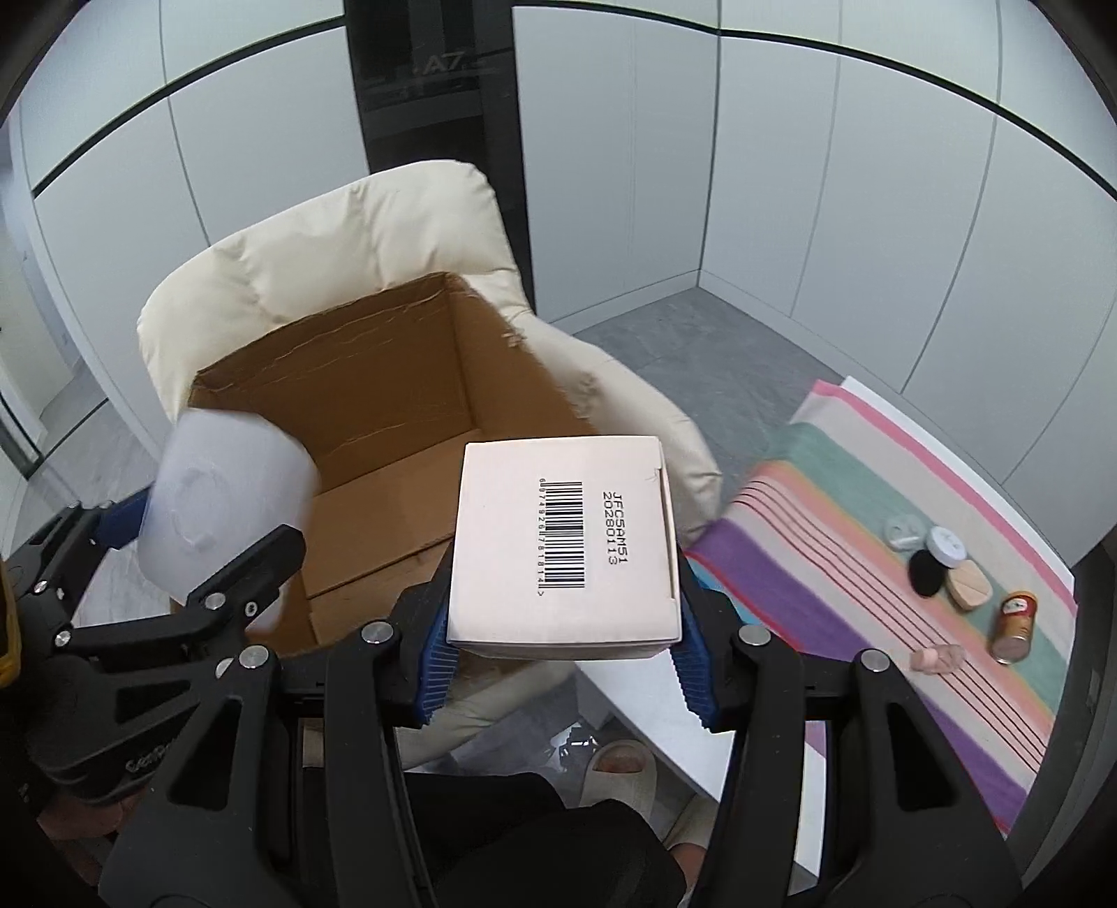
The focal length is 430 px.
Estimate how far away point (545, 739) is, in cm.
61.2
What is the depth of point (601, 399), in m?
0.42
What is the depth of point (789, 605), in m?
0.32
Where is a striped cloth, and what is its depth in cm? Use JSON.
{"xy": [801, 556], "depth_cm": 35.0}
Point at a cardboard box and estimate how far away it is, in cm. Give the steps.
Location: (564, 543)
Endpoints: (454, 549), (675, 546)
Size in pixels = √((675 − 454)² + (549 − 546)²) = 221 px
Physical size ≈ 5.0 cm
Depth = focal length × physical size / size in pixels = 430 × 5.0 / 221 = 9.7 cm
